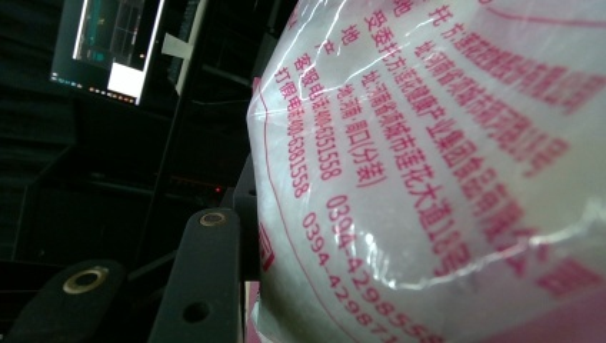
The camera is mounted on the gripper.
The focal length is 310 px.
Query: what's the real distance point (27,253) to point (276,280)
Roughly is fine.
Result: ~2.18 m.
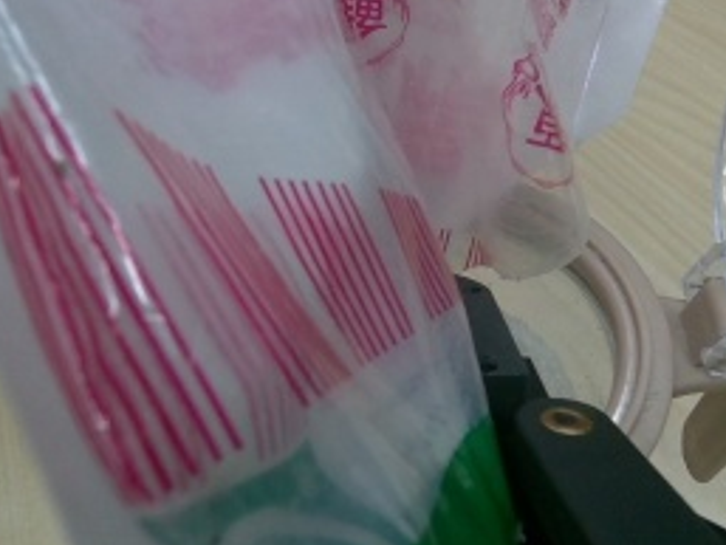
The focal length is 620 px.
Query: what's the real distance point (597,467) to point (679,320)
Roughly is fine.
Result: ~0.05 m.
